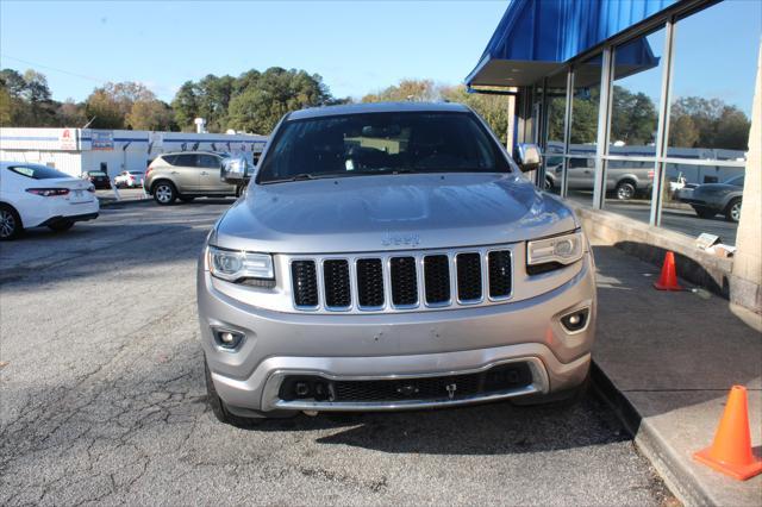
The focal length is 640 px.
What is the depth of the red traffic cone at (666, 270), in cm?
618.8
